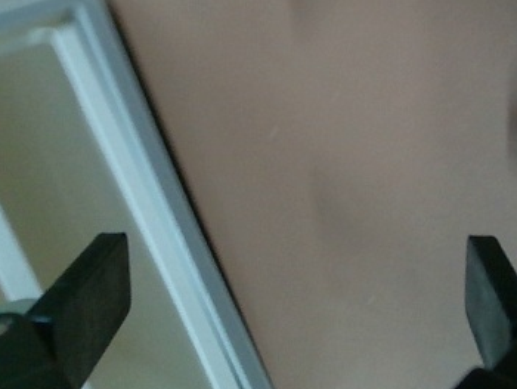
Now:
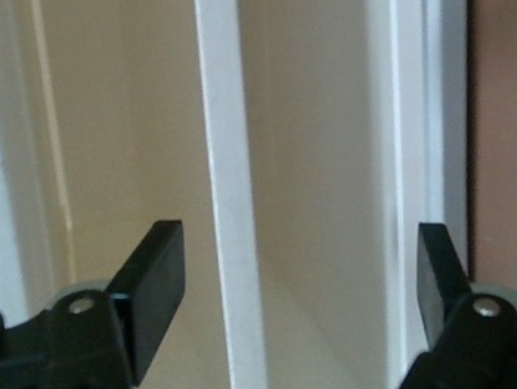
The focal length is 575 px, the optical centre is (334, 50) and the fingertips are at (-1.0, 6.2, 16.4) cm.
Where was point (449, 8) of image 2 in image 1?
[138, 117]
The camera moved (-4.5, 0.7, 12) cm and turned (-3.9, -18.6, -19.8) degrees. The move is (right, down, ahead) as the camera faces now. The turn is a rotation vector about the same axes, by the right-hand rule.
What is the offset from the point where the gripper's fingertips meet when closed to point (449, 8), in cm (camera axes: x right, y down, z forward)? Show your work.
In image 1: (138, 117)
Lens distortion: small
Corrected for the turn = (138, 117) rotated by (3.9, 18.6, 19.8) degrees = (325, 40)
Disparity in x = 325 - 449 = -124 px
Pixels from centre = 325 - 334 = -9 px
Depth = (focal length * move right - pixels from centre * move ahead) / disparity = (575 * (-4.5) - (-9) * 12) / (-124) = (-2587.5 - (-108)) / (-124) = -2479.5 / (-124) = 20.0 cm
Right of the camera = (x - centre x) * depth / focal length = (449 - 334) * 20.0 / 575 = 4.0 cm
Down from the camera = (y - centre y) * depth / focal length = (8 - 50) * 20.0 / 575 = -1.5 cm
Offset = (right, down, depth) - fingertips = (4.0, -1.5, 20.0) - (-1.0, 6.2, 16.4) = (5.0, -7.7, 3.6) cm
Between the fingers? no
